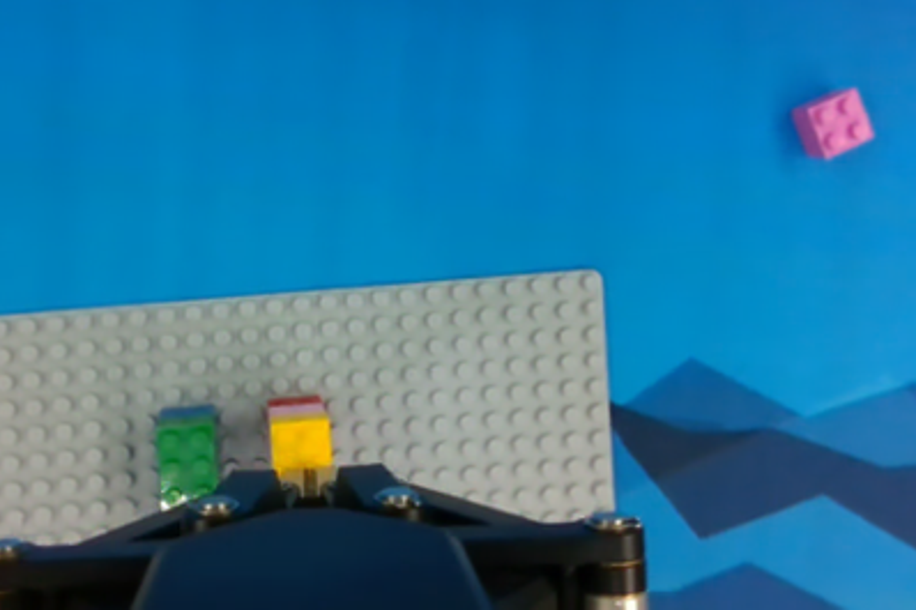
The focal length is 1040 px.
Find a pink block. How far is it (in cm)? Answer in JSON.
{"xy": [831, 123], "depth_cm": 30.9}
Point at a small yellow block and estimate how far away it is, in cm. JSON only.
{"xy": [300, 433], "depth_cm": 28.8}
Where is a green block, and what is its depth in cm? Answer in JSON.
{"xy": [187, 461], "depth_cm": 29.2}
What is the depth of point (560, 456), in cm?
31.7
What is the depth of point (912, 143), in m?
0.321
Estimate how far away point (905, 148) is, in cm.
32.1
